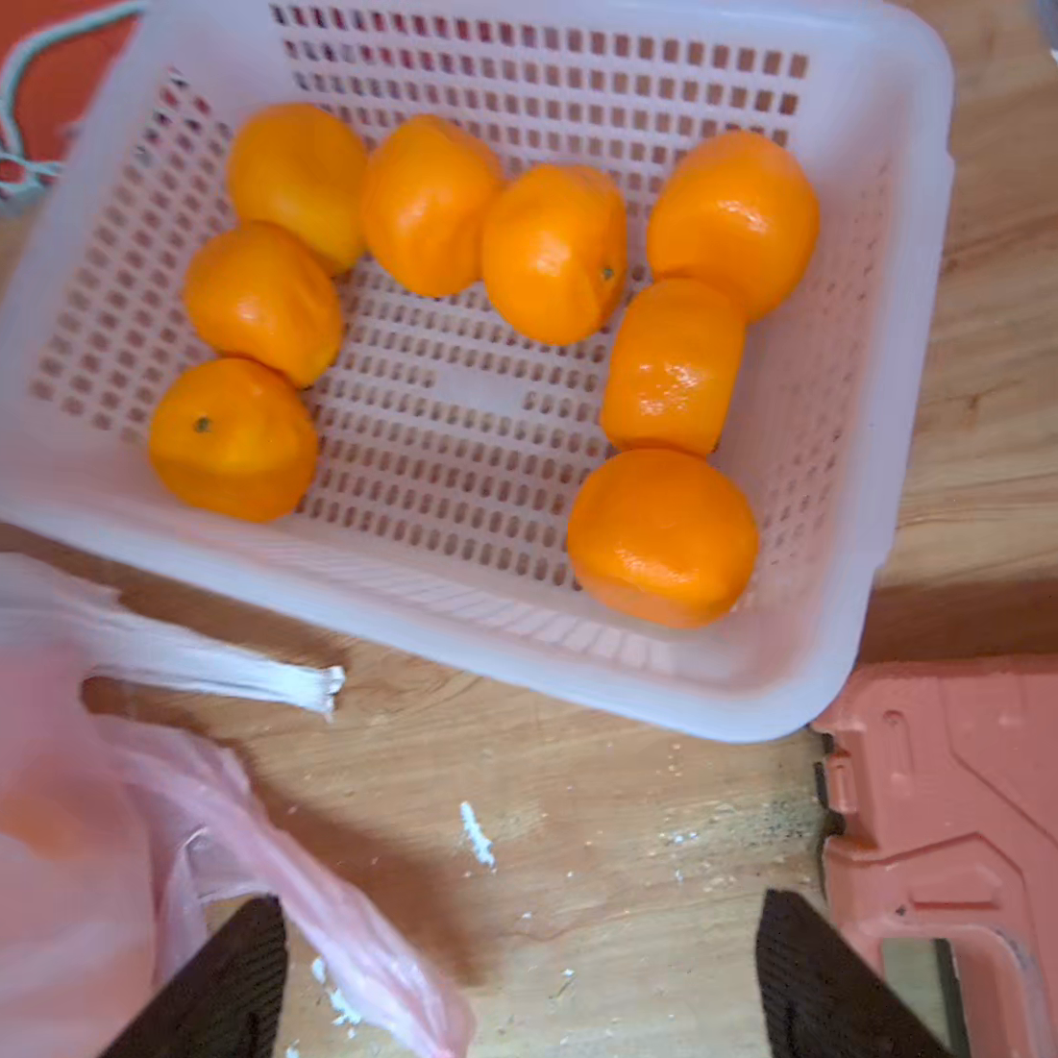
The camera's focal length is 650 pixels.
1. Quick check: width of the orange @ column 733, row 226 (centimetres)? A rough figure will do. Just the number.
7
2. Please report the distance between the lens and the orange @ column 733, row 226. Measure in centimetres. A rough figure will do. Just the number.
27
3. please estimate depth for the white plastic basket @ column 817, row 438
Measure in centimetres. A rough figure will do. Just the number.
24
